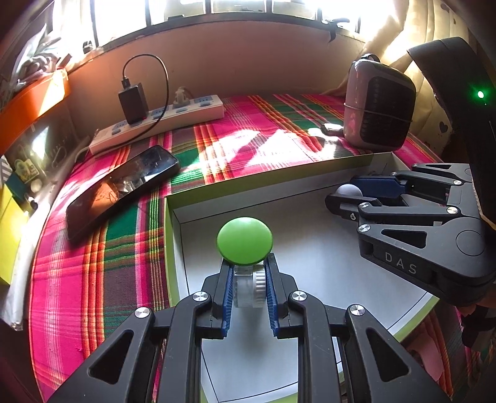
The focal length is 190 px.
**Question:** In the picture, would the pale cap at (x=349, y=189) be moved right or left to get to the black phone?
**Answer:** left

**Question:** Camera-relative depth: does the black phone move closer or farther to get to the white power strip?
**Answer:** farther

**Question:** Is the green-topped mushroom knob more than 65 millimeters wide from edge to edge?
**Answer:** No

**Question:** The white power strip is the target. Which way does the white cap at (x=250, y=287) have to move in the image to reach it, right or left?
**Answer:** left

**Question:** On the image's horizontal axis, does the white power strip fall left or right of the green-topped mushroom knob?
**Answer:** left

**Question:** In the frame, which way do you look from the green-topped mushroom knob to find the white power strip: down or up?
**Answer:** up

